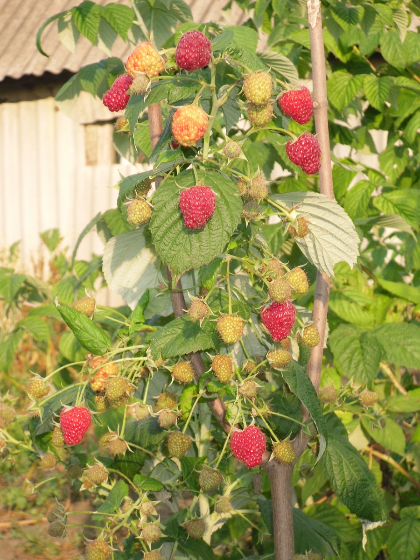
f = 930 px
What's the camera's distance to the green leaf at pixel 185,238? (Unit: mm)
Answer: 538
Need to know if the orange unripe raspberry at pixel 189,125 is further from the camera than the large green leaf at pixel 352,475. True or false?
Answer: false
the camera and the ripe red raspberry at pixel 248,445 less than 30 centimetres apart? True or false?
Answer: false
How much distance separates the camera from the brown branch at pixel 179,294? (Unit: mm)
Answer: 600
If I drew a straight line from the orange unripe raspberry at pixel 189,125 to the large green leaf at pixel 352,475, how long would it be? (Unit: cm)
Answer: 27.5
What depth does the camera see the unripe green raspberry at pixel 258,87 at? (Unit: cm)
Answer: 52.8
